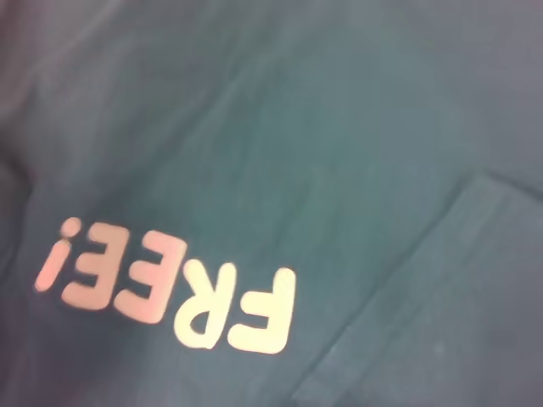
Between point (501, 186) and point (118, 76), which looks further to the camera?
point (118, 76)

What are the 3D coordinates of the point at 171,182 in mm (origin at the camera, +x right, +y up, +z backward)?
(-69, 15, -338)

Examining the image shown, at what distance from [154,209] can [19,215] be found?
108mm

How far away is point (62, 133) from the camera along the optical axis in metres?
0.38

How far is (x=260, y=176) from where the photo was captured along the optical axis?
31.9 centimetres

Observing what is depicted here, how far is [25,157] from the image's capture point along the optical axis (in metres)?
0.39

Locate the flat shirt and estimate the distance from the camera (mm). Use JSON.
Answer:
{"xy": [322, 111], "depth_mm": 320}

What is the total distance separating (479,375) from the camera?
0.813 ft

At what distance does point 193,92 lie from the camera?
0.36m

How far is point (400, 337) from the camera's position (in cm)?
26.4

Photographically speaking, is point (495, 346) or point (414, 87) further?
point (414, 87)

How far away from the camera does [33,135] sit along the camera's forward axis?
0.39 metres

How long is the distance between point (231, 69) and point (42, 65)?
16.5cm

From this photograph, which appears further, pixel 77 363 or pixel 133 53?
pixel 133 53

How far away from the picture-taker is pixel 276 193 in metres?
0.31

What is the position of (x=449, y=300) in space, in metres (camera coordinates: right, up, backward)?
(0.087, -0.049, -0.262)

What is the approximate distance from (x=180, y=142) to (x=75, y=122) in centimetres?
9.2

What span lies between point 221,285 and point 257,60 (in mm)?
153
